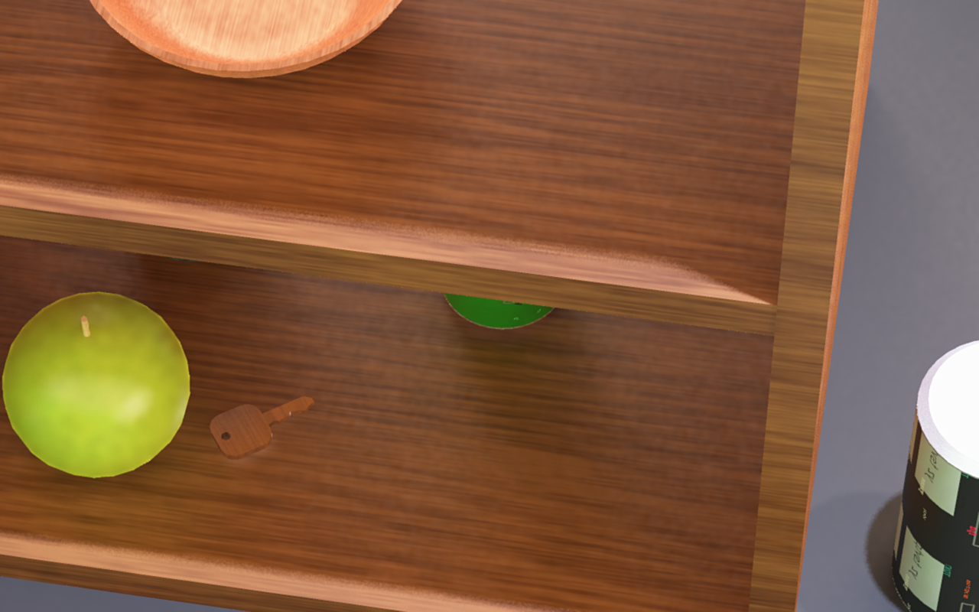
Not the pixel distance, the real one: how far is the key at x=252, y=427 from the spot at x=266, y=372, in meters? 0.03 metres
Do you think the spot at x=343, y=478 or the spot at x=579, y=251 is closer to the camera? the spot at x=579, y=251
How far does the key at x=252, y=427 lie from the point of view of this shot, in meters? 1.36 metres
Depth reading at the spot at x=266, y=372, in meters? 1.38 metres
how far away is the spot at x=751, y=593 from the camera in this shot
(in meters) 1.25 metres
